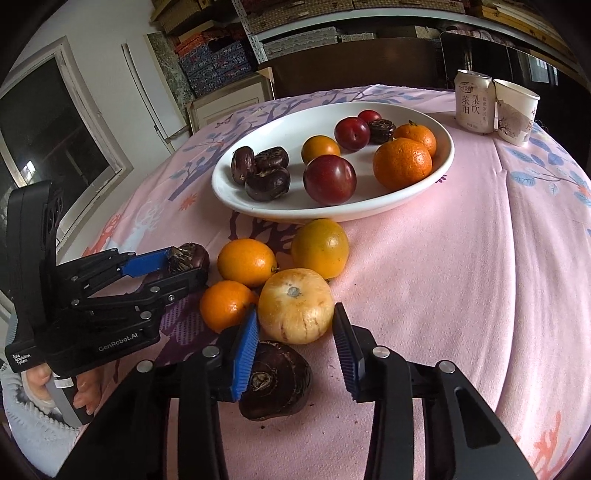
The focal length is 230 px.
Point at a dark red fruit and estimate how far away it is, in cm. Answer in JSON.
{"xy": [329, 177], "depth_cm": 15.3}
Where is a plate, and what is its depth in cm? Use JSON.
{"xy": [288, 132], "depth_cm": 29.6}
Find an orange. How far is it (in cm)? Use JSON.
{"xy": [224, 302], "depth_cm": 12.1}
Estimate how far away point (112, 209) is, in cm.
92.5
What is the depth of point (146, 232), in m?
0.28
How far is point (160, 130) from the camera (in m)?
1.11
